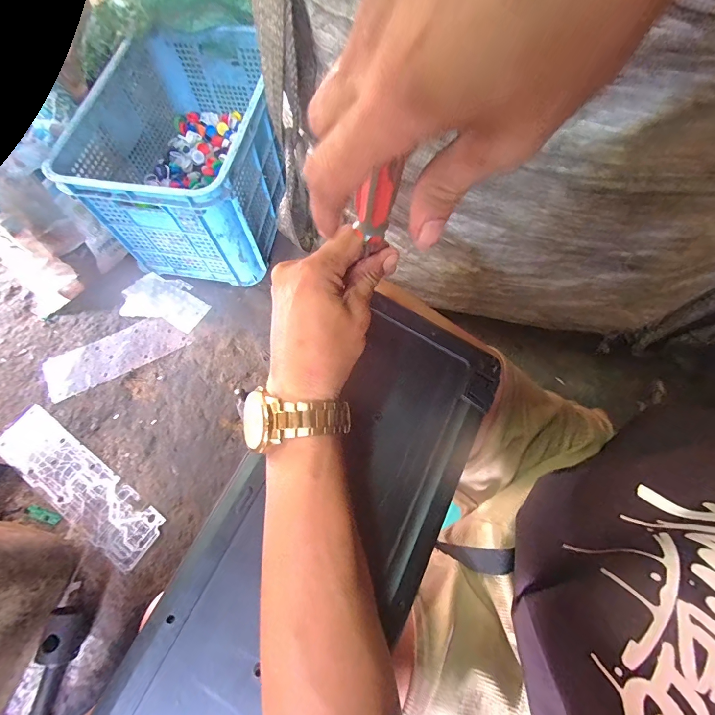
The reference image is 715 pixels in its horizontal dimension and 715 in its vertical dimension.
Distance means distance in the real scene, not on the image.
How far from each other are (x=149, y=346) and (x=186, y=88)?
26.46 inches

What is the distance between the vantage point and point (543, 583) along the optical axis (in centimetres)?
29.0

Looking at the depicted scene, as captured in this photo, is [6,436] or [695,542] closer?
[695,542]

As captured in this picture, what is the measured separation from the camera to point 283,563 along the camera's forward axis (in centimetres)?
20.6

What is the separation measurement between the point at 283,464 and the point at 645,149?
456 mm

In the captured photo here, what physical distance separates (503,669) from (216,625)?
255mm

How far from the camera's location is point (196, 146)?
91.4cm

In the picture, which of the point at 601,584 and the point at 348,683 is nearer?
the point at 348,683

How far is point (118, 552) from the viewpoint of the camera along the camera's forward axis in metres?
0.67

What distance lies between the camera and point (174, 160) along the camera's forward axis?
0.91 metres

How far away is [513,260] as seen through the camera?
55.0 cm

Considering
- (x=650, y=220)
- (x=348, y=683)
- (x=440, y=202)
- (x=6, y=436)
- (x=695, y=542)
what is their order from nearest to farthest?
1. (x=440, y=202)
2. (x=348, y=683)
3. (x=695, y=542)
4. (x=650, y=220)
5. (x=6, y=436)

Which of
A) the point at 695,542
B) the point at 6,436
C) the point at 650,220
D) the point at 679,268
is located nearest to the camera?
the point at 695,542

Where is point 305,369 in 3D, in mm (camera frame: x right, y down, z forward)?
(-33, 8, 223)

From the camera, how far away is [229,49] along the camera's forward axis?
820mm

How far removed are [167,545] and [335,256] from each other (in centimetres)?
70.3

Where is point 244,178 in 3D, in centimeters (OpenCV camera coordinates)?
(-23.2, -36.7, 71.7)

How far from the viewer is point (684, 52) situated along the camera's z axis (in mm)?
292

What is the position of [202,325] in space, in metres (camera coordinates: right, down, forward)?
(-0.382, -0.079, 0.866)

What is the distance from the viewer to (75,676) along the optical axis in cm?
58.3

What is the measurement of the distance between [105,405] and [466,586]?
31.24 inches

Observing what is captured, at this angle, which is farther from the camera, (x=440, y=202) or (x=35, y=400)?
(x=35, y=400)

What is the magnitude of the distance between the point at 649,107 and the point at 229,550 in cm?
52.9
